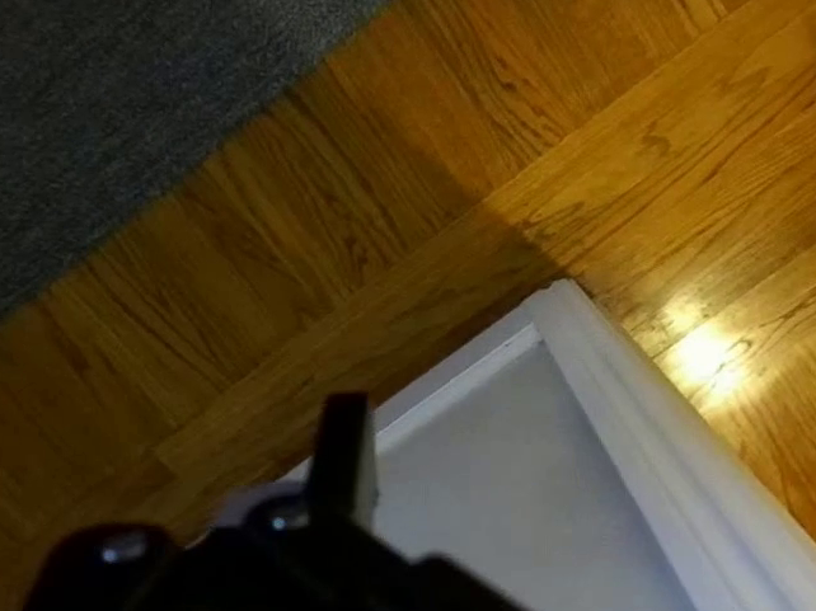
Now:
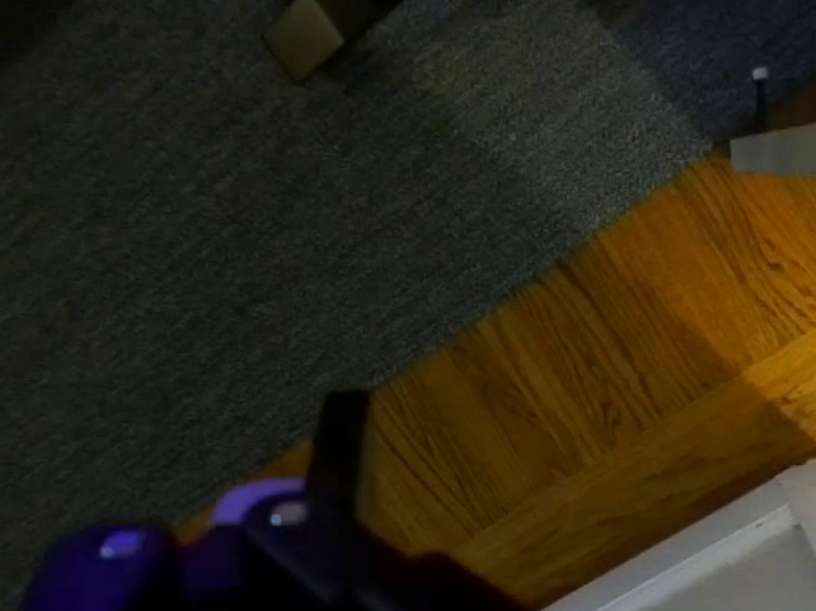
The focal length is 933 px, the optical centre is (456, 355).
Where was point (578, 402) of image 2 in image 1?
[321, 241]
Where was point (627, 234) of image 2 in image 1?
[356, 56]
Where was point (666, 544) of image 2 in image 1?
[422, 380]
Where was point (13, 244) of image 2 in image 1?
out of view
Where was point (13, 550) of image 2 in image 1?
out of view
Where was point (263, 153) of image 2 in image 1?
out of view
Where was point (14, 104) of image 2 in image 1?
out of view
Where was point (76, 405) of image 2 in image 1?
out of view
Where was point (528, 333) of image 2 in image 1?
[260, 170]
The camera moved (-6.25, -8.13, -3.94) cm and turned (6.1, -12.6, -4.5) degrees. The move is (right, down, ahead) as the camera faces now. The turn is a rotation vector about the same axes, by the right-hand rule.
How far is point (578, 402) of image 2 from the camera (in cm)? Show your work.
Same point in image 1: (321, 241)
Lens distortion: small
With the camera's turn undone = (321, 241) rotated by (-6.1, 12.6, 4.5) degrees = (533, 340)
Parallax in y = 340 − 402 = -62 px
Pixels from centre = 340 − 355 = -15 px
Depth = (focal length × move down − pixels from centre × move ahead) ÷ parallax = (933 × (-8.13) − (-15) × (-3.94)) ÷ (-62) = (-7585.29 − 59.1) ÷ (-62) = -7644.39 ÷ (-62) = 123.3 cm
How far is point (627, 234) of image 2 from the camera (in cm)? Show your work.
Same point in image 1: (356, 56)
Lens distortion: small
With the camera's turn undone = (356, 56) rotated by (-6.1, 12.6, 4.5) degrees = (581, 163)
Parallax in y = 163 − 234 = -71 px
Pixels from centre = 163 − 355 = -192 px
Depth = (focal length × move down − pixels from centre × move ahead) ÷ parallax = (933 × (-8.13) − (-192) × (-3.94)) ÷ (-71) = (-7585.29 − 756.48) ÷ (-71) = -8341.77 ÷ (-71) = 117.5 cm
